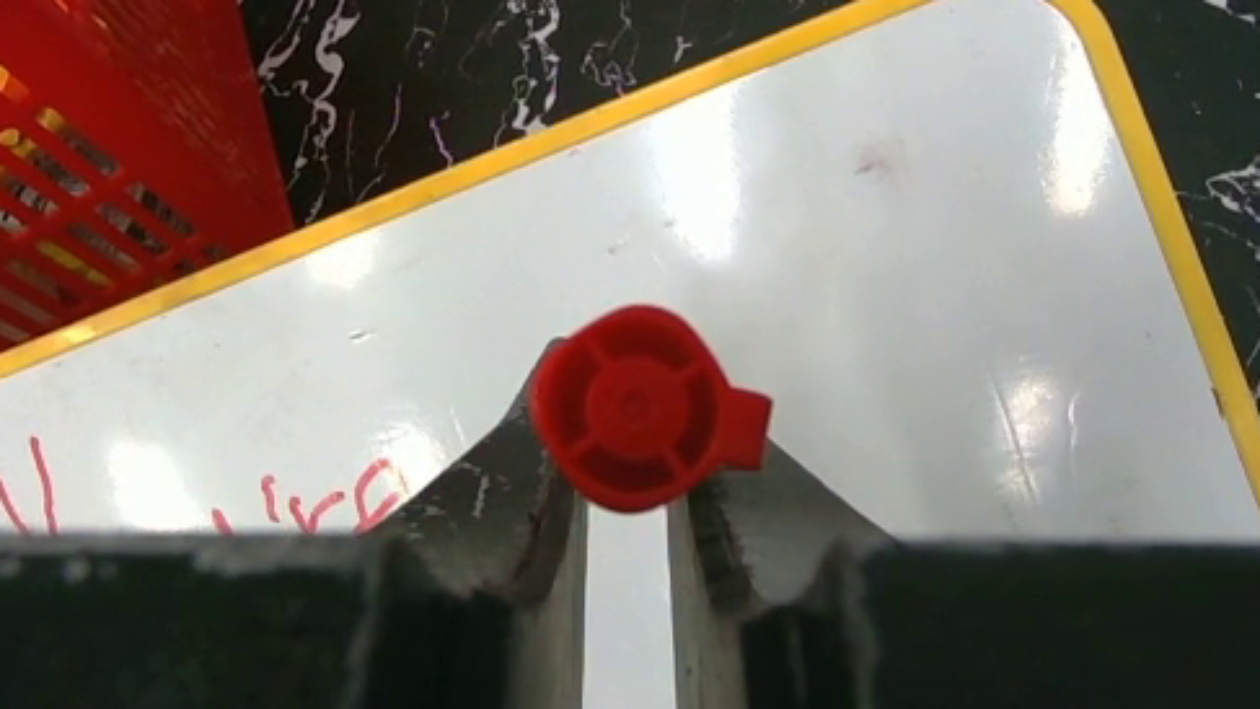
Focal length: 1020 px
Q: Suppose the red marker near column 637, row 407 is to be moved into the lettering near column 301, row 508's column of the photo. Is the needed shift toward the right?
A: No.
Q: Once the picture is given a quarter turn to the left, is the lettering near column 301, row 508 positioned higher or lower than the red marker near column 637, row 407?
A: Lower.
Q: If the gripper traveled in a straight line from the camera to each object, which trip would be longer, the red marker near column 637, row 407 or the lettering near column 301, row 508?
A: The lettering.
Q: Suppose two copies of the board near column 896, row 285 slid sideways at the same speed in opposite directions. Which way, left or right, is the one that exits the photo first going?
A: Right.
